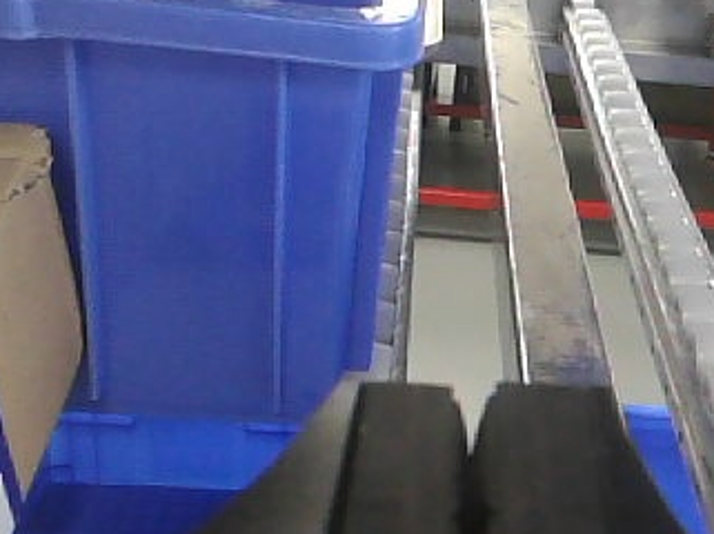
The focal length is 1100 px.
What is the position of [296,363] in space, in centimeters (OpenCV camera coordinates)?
(-2.2, 3.7, 42.4)

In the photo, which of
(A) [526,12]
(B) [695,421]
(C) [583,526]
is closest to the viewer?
(C) [583,526]

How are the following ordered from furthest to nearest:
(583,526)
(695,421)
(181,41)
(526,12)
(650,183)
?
(526,12)
(650,183)
(695,421)
(181,41)
(583,526)

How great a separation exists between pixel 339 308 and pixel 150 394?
0.276ft

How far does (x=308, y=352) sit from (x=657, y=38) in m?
0.752

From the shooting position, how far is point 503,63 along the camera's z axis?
0.826 metres

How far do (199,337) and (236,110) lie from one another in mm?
99

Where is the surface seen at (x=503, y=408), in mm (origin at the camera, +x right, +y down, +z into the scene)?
(14, 14, 108)

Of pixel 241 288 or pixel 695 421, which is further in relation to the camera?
pixel 695 421

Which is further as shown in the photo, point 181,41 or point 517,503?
point 181,41

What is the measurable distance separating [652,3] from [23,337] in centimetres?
83.9

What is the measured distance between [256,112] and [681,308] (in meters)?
0.302

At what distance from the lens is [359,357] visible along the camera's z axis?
1.373 ft

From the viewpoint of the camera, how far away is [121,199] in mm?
382

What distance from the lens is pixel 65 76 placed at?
1.172 feet

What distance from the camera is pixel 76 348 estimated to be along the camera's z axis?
1.352ft

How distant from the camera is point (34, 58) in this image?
1.173 feet

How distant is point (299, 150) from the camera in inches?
14.42

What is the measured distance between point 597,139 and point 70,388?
0.480 m

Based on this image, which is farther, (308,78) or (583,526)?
(308,78)

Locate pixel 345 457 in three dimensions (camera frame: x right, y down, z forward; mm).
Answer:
(-1, 18, 104)

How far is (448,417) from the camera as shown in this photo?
0.369ft

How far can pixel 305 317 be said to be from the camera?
41.0cm
